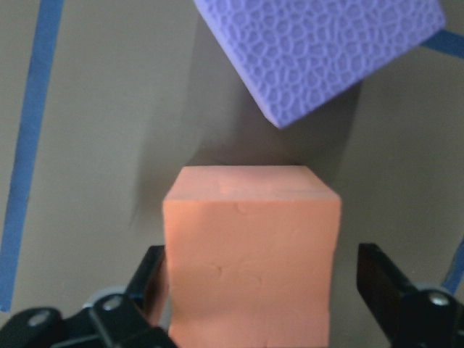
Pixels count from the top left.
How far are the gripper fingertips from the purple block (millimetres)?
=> 95
